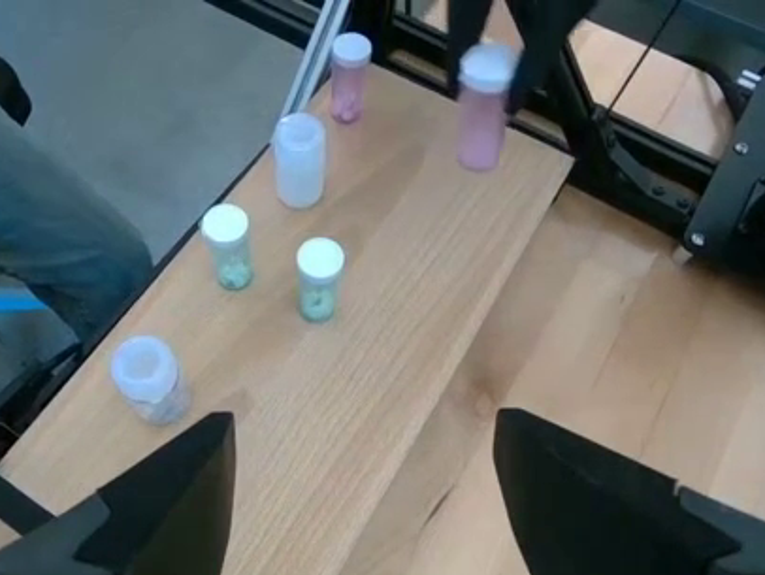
**Sideways distance, fingertips to the white cap near <144, 370>? No need to be exact.**
left: 4 inches

**Where's the small medicine bottle near <225, 223> relative to the claw, left or right?**
left

**the move, not forward, that aims the claw at the pinkish bottle near <488, 63>? No need to be exact.**
right: 3 inches; up: 3 inches

**Tool tip moves 10 inches along its heading. Still short of the white cap near <144, 370> afterwards?**
no

**How far is the small medicine bottle near <225, 223> in front of your fingers, counting only the direction they point? No need to be exact.**
~10 inches

